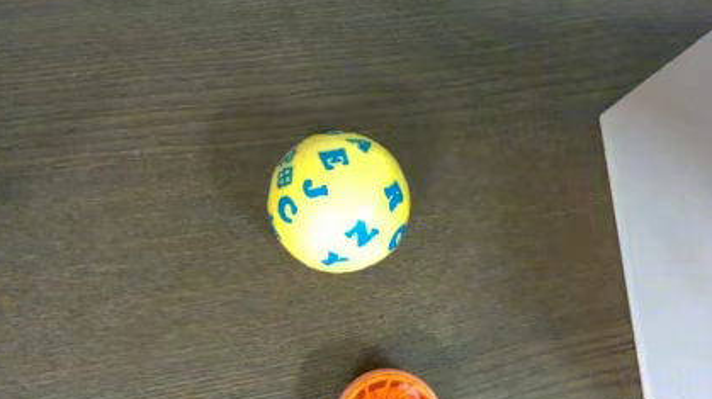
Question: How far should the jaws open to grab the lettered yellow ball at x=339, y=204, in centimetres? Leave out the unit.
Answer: 6.2

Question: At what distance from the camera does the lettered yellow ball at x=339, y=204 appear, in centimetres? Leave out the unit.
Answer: 23.2

